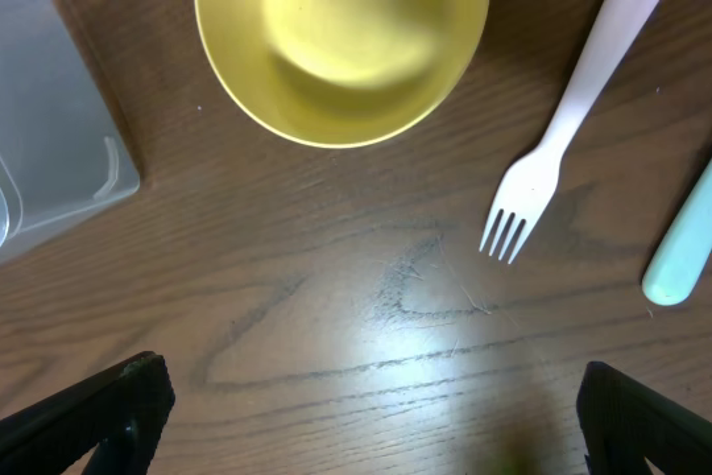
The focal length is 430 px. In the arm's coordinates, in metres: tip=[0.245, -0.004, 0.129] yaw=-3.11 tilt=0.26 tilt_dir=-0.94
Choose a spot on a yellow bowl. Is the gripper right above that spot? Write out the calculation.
Yellow bowl: pixel (338, 67)
Spot straight below the gripper: (408, 244)
Offset right in the image: about -0.037 m
Offset up in the image: about 0.090 m
Image right, in the arm's axes = (cos(yaw), sin(yaw)) = (cos(-3.11), sin(-3.11)) = (-1.000, -0.032)
Image up, in the arm's axes = (-sin(yaw), cos(yaw)) = (0.032, -1.000)
Move = offset right * image right + offset up * image up = -0.037 * (-1.000, -0.032) + 0.090 * (0.032, -1.000) = (0.040, -0.089) m
Goal = tip + move = (0.245, -0.004) + (0.040, -0.089) = (0.285, -0.093) m
Distance to move = sqrt(0.040^2 + (-0.089)^2) = 0.098 m
Lined up (within 0.02 m)? 0.098 >= 0.02, so no
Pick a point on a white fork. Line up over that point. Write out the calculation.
White fork: pixel (525, 191)
Spot straight below the gripper: (408, 244)
Offset right in the image: about 0.058 m
Offset up in the image: about 0.030 m
Image right, in the arm's axes = (cos(yaw), sin(yaw)) = (cos(-3.11), sin(-3.11)) = (-1.000, -0.032)
Image up, in the arm's axes = (-sin(yaw), cos(yaw)) = (0.032, -1.000)
Move = offset right * image right + offset up * image up = 0.058 * (-1.000, -0.032) + 0.030 * (0.032, -1.000) = (-0.057, -0.032) m
Goal = tip + move = (0.245, -0.004) + (-0.057, -0.032) = (0.188, -0.036) m
Distance to move = sqrt((-0.057)^2 + (-0.032)^2) = 0.065 m
Lined up to begin with (within 0.02 m)? 0.065 >= 0.02, so no
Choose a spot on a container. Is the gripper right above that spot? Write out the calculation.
Container: pixel (42, 169)
Spot straight below the gripper: (408, 244)
Offset right in the image: about -0.143 m
Offset up in the image: about 0.043 m
Image right, in the arm's axes = (cos(yaw), sin(yaw)) = (cos(-3.11), sin(-3.11)) = (-1.000, -0.032)
Image up, in the arm's axes = (-sin(yaw), cos(yaw)) = (0.032, -1.000)
Move = offset right * image right + offset up * image up = -0.143 * (-1.000, -0.032) + 0.043 * (0.032, -1.000) = (0.144, -0.038) m
Goal = tip + move = (0.245, -0.004) + (0.144, -0.038) = (0.389, -0.042) m
Distance to move = sqrt(0.144^2 + (-0.038)^2) = 0.149 m
Lined up (within 0.02 m)? 0.149 >= 0.02, so no
